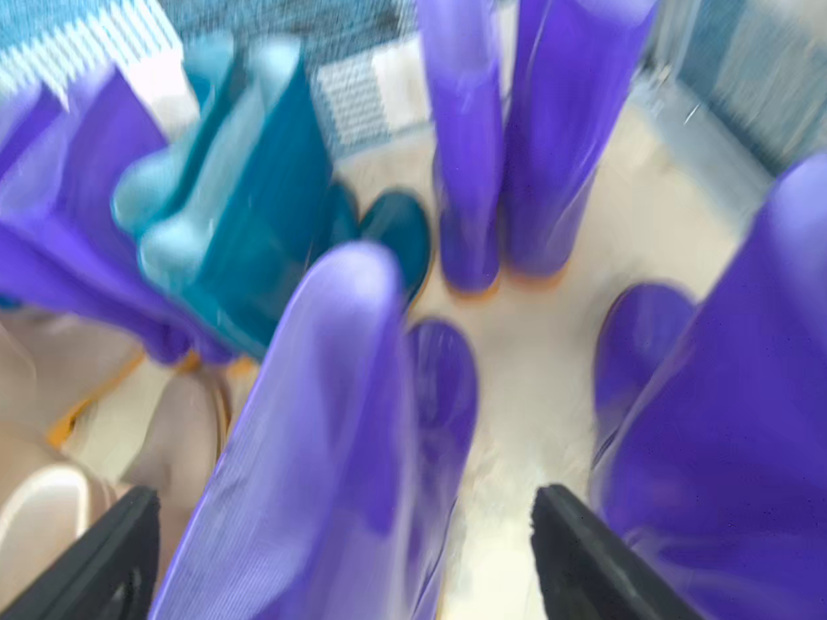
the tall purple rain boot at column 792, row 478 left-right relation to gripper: right
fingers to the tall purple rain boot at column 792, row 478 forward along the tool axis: 3.6 cm
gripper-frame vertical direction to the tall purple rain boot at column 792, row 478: down
